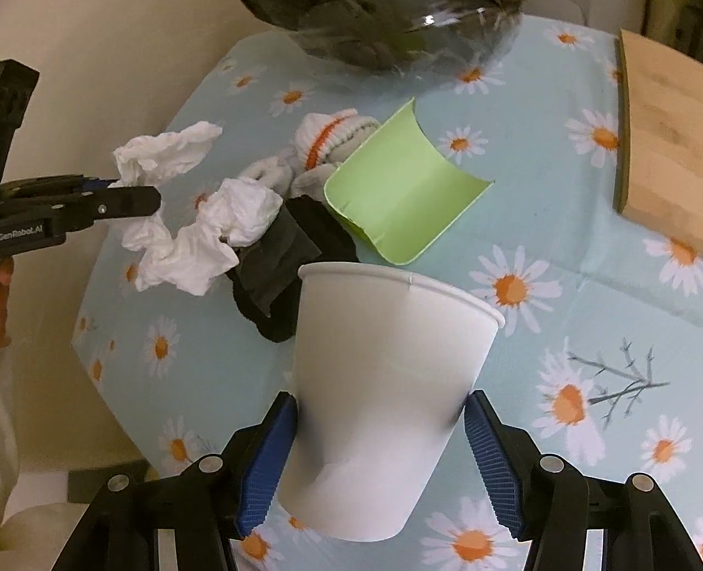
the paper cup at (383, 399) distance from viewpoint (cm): 9.0
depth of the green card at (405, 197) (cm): 20.4
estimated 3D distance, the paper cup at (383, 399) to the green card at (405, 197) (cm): 14.6
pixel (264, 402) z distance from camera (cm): 22.2
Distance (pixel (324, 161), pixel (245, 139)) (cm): 16.3
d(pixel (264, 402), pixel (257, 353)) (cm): 3.6
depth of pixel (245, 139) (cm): 32.9
